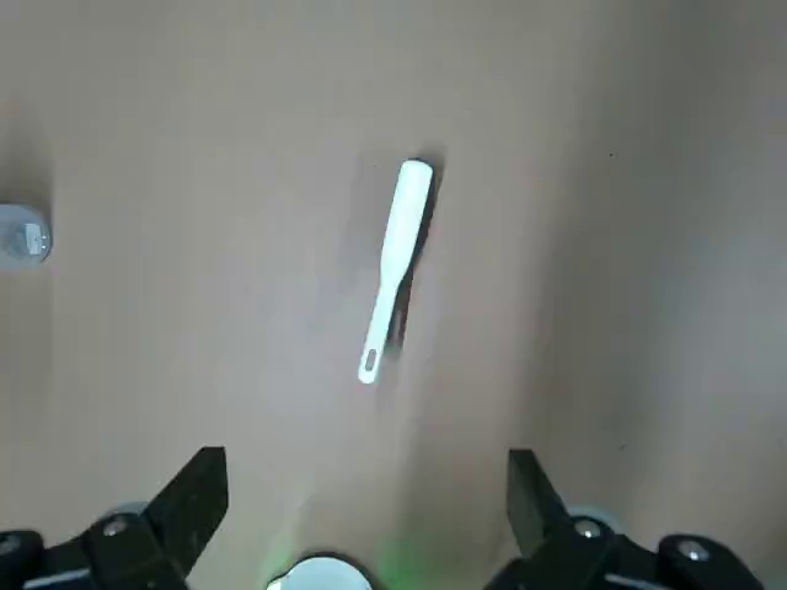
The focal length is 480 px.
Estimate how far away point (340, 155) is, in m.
0.62
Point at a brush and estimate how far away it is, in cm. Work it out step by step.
Location: (394, 267)
Edge pixels: (364, 381), (419, 162)
Span in pixels = √((419 − 364)² + (381 − 162)²) = 226 px
True span ≈ 27.2 cm
Depth = focal length × true span ÷ span in pixels = 480 × 27.2 ÷ 226 = 57.8 cm
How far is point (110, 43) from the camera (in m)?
0.62
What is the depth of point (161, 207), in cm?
65.5
